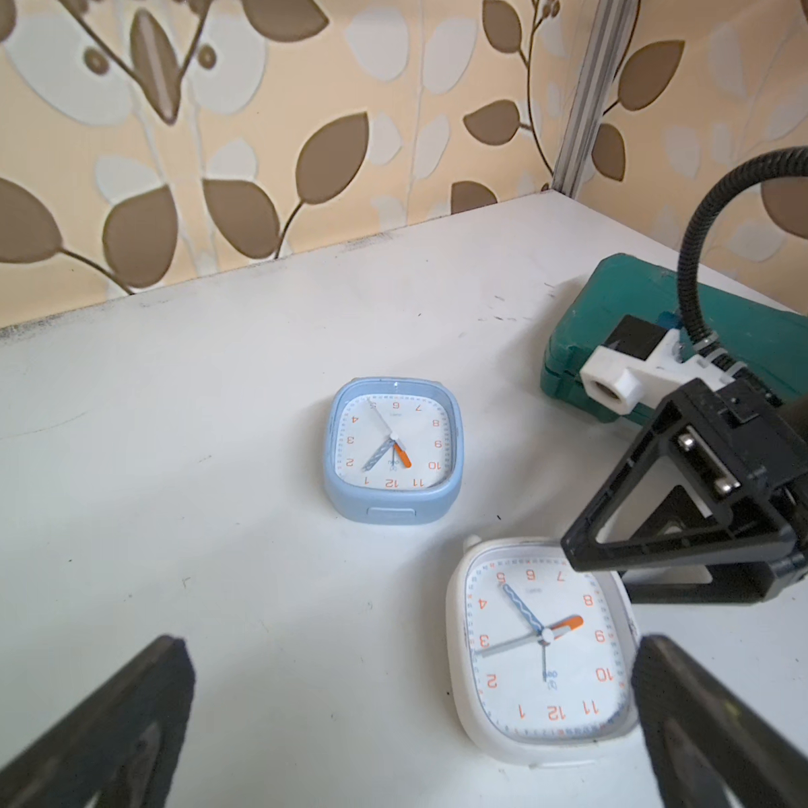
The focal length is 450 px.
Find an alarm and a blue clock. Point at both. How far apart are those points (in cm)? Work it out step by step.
Alarm: pixel (543, 635), depth ≈ 21.9 cm
Blue clock: pixel (394, 435), depth ≈ 29.5 cm
Gap in the image plane ≈ 11.4 cm
Depth gap = 29.5 - 21.9 = 7.6 cm
Distance = √(gap in the image plane² + depth gap²) = √(11.4² + 7.6²) = 13.7 cm
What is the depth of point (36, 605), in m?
0.245
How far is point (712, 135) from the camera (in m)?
0.594
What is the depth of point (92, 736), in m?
0.067
